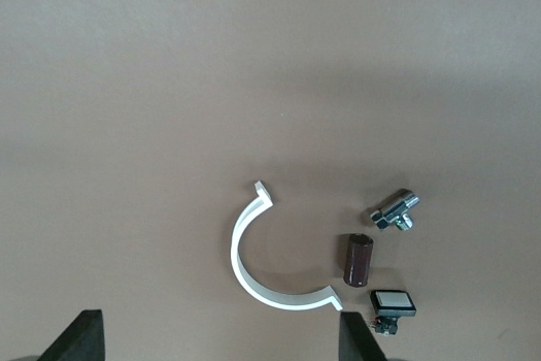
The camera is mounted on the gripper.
Right or left: which way to slide the gripper toward the white curved clip at column 322, row 297?
right

Is the gap between the fingertips and the metal fitting at column 391, row 214 smaller than 20 in? Yes or no?
yes

Robot self-check: advance 9 in in gripper direction; still short of the white curved clip at column 322, row 297? Yes or no?
yes

